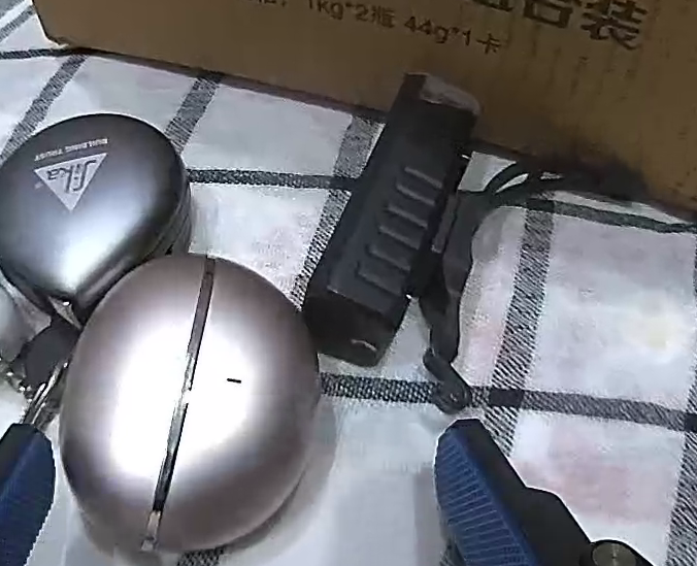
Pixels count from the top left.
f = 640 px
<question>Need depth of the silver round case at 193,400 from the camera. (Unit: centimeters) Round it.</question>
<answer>11 cm</answer>
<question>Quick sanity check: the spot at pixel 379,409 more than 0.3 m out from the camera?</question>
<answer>Nope</answer>
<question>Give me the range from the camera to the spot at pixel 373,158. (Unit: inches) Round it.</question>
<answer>6 in</answer>
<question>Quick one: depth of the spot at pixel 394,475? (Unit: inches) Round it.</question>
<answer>5 in</answer>
